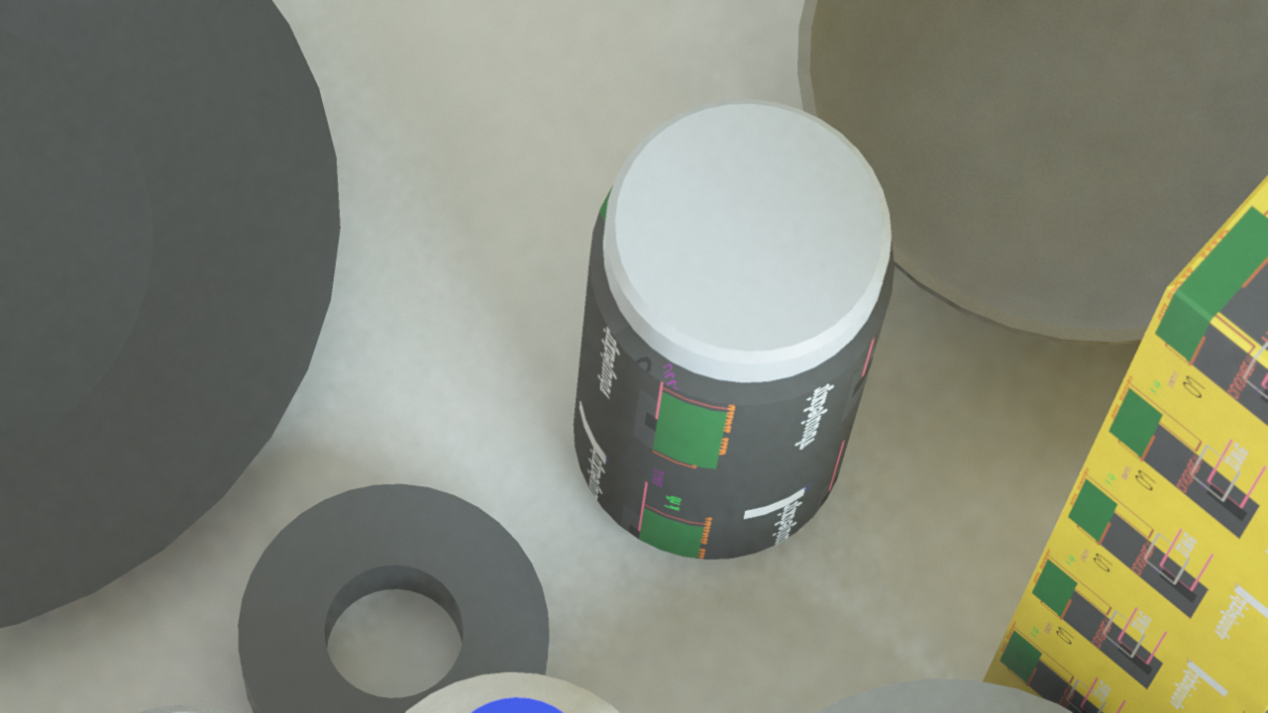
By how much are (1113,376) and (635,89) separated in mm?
138

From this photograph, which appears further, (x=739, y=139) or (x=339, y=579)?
(x=339, y=579)

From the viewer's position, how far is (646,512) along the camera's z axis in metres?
0.92

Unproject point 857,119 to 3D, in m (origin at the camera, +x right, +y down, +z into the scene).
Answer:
(0.054, -0.058, 0.969)

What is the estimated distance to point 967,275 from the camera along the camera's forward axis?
960 millimetres

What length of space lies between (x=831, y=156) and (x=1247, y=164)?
0.18 metres

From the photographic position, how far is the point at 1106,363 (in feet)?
3.18

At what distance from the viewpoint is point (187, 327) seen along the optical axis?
3.122ft

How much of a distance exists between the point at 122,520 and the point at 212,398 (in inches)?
1.46

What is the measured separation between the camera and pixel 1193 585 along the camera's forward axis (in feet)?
2.61

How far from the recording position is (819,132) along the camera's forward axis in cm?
84.1

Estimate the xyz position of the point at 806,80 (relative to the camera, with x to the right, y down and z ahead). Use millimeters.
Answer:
(41, -65, 940)

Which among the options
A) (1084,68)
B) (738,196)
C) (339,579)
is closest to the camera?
(738,196)

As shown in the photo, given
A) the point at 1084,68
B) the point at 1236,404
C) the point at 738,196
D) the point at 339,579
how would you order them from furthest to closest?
the point at 1084,68 → the point at 339,579 → the point at 738,196 → the point at 1236,404

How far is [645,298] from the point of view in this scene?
0.83m

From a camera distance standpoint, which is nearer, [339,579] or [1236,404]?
[1236,404]

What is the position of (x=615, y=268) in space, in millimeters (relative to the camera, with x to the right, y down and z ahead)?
(-4, -18, 830)

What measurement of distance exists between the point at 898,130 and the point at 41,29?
213 millimetres

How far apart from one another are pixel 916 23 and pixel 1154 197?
73mm

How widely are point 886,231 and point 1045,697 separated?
13.6cm

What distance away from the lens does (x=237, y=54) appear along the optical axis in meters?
0.97

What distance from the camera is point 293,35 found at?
96.8 cm

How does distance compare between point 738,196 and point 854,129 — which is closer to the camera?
point 738,196
